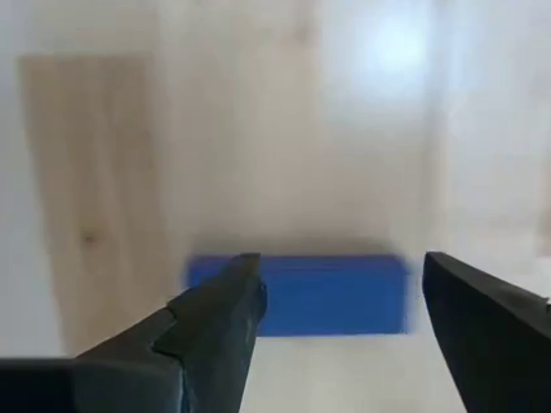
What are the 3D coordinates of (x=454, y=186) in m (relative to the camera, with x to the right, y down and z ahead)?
(0.063, -0.007, 0.143)

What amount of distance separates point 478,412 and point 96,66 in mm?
137

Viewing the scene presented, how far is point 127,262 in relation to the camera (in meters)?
0.150

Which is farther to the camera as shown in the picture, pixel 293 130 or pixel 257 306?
pixel 293 130

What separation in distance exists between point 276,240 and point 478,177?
0.074 metres

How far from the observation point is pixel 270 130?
0.138 metres

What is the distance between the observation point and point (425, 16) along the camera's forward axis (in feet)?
0.420

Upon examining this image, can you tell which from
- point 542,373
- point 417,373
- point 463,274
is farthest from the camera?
point 417,373

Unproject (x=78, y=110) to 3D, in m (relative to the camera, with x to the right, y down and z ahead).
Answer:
(-0.061, -0.030, 0.136)

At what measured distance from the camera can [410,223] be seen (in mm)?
146

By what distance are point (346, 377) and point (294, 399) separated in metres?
0.022

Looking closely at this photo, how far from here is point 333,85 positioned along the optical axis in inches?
5.26

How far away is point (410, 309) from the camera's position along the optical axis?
0.156 m

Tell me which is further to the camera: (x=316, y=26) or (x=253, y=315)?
(x=316, y=26)

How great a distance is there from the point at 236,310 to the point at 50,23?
0.106 meters

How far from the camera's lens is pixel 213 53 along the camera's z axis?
13.1 cm

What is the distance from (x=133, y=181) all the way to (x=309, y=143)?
0.059 metres

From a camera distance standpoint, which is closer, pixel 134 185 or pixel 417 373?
pixel 134 185

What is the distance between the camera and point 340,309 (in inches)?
5.56

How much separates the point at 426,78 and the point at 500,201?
0.052m

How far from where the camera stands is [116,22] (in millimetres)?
129

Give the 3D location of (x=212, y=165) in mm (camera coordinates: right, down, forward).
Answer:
(-20, -13, 141)

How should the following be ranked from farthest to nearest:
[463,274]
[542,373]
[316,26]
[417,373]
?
[417,373] → [316,26] → [463,274] → [542,373]
